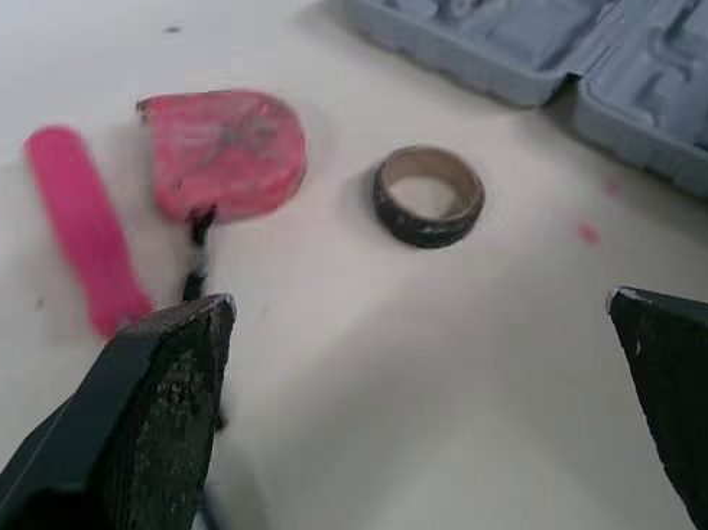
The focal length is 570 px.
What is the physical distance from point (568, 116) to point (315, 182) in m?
0.119

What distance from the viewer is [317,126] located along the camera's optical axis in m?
0.231

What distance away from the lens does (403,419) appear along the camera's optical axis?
15.7 cm

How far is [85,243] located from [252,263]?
2.08 inches

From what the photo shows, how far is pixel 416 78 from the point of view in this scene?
257 mm

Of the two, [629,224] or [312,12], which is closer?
[629,224]

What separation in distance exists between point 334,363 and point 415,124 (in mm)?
116

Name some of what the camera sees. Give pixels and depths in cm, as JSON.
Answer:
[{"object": "tape roll", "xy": [428, 195], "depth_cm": 21.1}, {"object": "screwdriver", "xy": [85, 224], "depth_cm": 18.8}, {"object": "pink tape measure", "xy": [224, 152], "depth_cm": 20.5}]

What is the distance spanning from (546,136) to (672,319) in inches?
6.76

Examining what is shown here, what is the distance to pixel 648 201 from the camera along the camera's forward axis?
0.714 ft

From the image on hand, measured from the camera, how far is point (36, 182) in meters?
0.202

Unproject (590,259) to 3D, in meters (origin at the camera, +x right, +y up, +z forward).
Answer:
(0.083, 0.002, 0.197)

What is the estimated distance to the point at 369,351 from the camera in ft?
0.559

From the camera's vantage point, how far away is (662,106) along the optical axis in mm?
232

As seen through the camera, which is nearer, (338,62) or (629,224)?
(629,224)

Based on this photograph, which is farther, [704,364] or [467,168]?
[467,168]

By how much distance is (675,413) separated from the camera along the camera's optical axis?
0.081 metres

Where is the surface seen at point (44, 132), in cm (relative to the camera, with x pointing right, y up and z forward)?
(-11.5, 4.9, 21.2)
